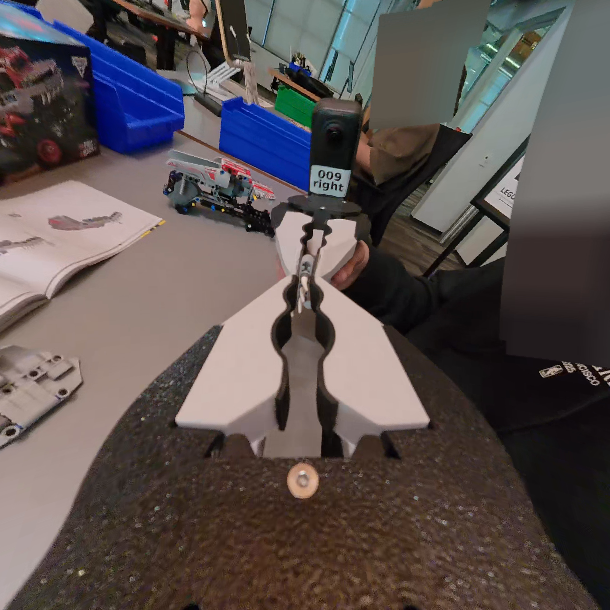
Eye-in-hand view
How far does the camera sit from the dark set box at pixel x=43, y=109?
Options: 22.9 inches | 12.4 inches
12.4 inches
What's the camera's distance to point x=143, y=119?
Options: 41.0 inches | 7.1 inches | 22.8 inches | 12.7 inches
22.8 inches
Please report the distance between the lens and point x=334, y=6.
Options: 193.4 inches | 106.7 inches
193.4 inches
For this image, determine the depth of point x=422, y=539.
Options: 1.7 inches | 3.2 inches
1.7 inches
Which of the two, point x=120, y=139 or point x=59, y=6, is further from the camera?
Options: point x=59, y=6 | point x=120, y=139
point x=59, y=6
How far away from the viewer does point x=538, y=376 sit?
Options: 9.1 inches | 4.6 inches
9.1 inches
